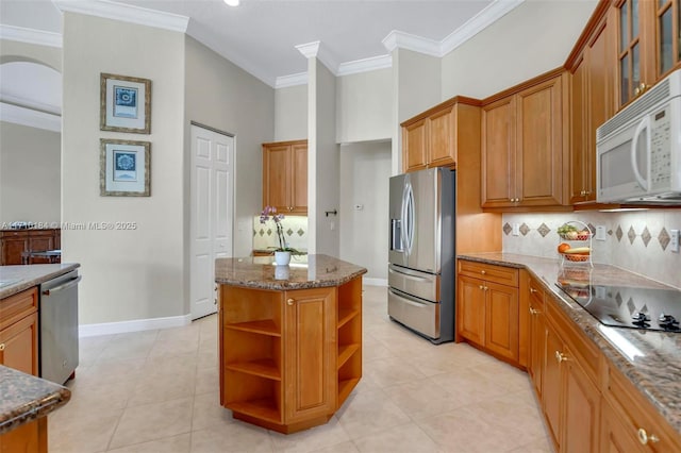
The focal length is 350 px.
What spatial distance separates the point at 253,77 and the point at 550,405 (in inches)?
203

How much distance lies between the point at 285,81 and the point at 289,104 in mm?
363

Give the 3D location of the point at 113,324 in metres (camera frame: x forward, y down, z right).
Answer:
(3.69, 1.04, -2.40)

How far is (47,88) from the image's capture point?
5.61m

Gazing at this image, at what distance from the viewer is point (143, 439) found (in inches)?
76.0

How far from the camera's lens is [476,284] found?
10.3 feet

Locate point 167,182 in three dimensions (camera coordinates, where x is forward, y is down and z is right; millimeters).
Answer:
(3869, -490, -1917)

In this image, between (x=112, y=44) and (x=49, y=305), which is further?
(x=112, y=44)

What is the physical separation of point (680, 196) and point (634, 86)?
0.64 metres

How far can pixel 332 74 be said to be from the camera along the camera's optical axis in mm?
5059

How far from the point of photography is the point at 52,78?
5215 millimetres

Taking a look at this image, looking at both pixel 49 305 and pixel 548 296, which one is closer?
pixel 548 296

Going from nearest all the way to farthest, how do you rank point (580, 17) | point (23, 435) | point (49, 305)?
point (23, 435) < point (49, 305) < point (580, 17)

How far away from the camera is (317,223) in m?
4.59

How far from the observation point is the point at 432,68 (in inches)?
173

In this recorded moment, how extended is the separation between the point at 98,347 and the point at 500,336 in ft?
12.0

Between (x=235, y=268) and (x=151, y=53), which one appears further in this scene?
(x=151, y=53)

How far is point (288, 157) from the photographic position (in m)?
5.27

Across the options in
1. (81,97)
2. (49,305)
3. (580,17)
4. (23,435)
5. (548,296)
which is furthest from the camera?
(81,97)

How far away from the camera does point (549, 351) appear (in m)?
1.83

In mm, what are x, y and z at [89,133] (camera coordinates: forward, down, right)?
(3604, -962, -2588)

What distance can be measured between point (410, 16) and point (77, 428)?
4571 mm

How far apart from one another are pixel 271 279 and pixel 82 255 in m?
2.80
